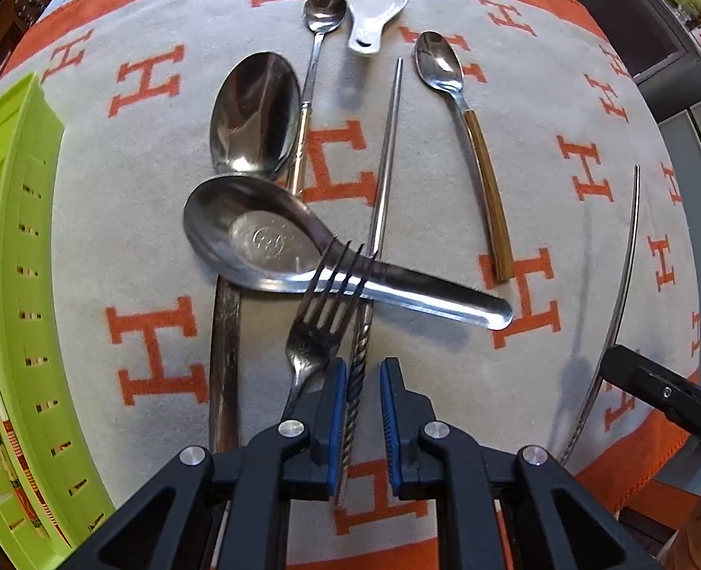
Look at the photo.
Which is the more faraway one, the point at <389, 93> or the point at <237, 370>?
the point at <389, 93>
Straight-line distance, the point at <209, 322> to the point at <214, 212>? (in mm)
approx. 45 mm
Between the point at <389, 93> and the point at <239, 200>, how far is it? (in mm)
approx. 96 mm
